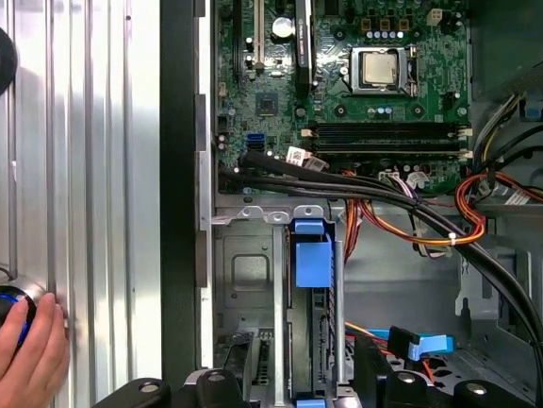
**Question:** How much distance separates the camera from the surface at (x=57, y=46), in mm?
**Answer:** I'd estimate 385 millimeters.

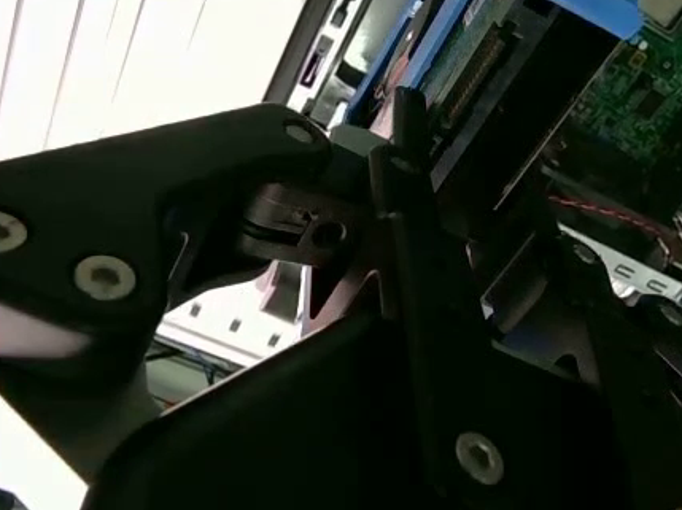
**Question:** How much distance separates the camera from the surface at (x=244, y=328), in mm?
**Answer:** I'd estimate 625 millimeters.

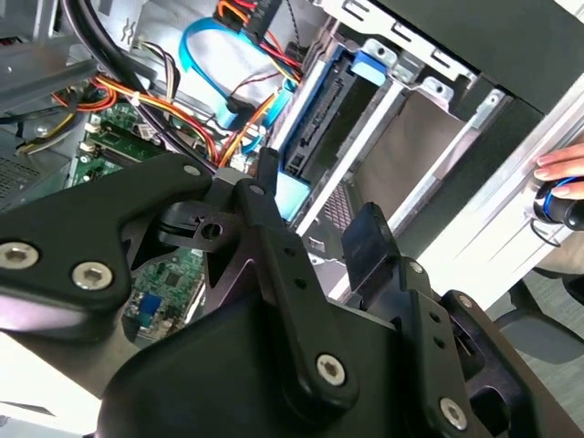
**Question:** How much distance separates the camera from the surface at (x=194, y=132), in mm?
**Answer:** I'd estimate 315 millimeters.

